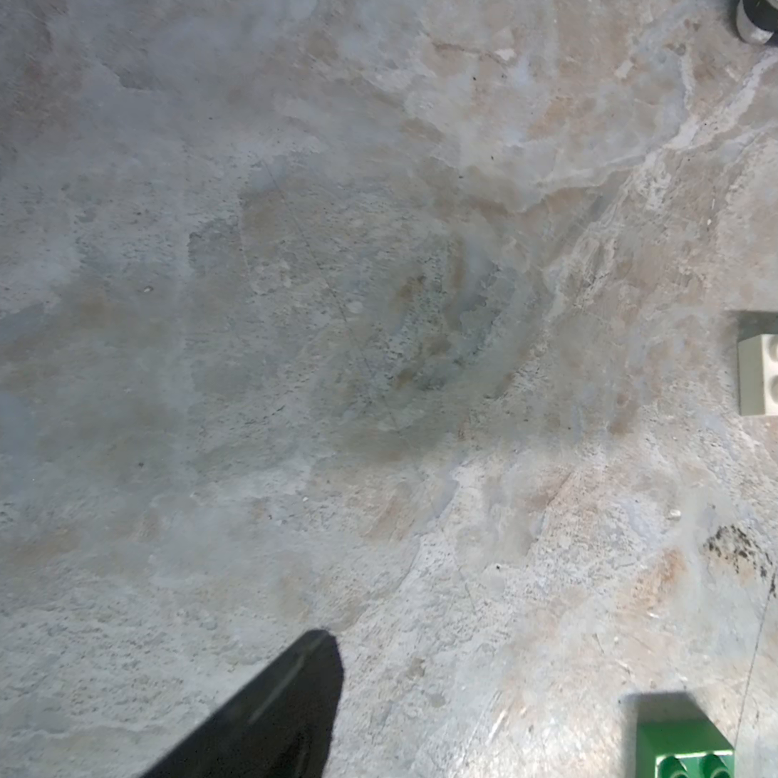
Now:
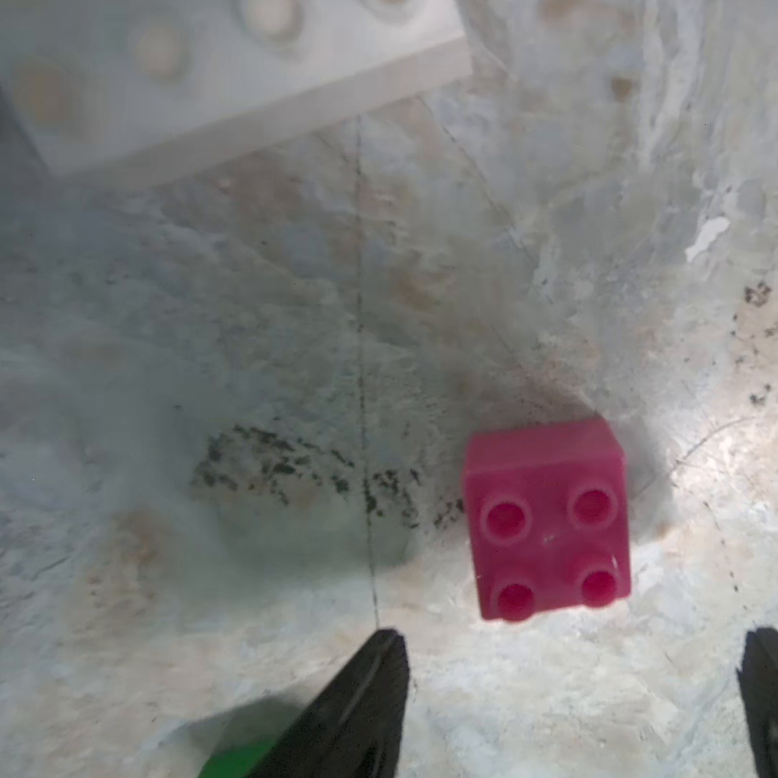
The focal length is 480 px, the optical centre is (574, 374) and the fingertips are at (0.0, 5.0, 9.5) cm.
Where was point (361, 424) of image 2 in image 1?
out of view
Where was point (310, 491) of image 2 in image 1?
[749, 570]
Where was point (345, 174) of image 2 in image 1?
out of view
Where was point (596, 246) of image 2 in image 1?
out of view
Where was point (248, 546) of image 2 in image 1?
[712, 589]
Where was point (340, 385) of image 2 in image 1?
out of view
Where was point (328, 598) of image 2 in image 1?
[735, 636]
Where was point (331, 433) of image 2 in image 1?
[768, 544]
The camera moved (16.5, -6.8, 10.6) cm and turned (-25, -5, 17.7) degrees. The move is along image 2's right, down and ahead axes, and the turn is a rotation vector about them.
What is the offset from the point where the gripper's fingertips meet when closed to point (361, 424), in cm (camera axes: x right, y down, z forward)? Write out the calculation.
In image 1: out of view, so can't triangulate
Estimated depth: about 10.8 cm
Right of the camera = (x - centre x) * depth / focal length = (361 - 574) * 10.8 / 480 = -4.8 cm
Down from the camera = (y - centre y) * depth / focal length = (424 - 374) * 10.8 / 480 = 1.1 cm
Offset = (right, down, depth) - fingertips = (-4.8, 1.1, 10.8) - (0.0, 5.0, 9.5) = (-4.8, -3.9, 1.3) cm
If I closed now, would that point be between the fingertips? no
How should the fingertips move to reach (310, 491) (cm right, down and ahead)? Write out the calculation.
In image 1: (749, 570)
Lens distortion: small
With the camera's turn undone = (749, 570) rotated by (25, 5, -17.7) degrees = (807, 290)
Disparity in x = 807 - 310 = 497 px
Pixels from centre = 807 - 574 = 233 px
Depth = (focal length * move right - pixels from centre * move ahead) / disparity = (480 * 16.5 - 233 * 10.6) / 497 = (7920 - 2469.8) / 497 = 5450.2 / 497 = 11.0 cm
Right of the camera: about -6.0 cm
Down from the camera: about 2.5 cm
Offset = (right, down, depth) - fingertips = (-6.0, 2.5, 11.0) - (0.0, 5.0, 9.5) = (-6.0, -2.5, 1.5) cm
If I closed now, would that point be between the fingertips? no
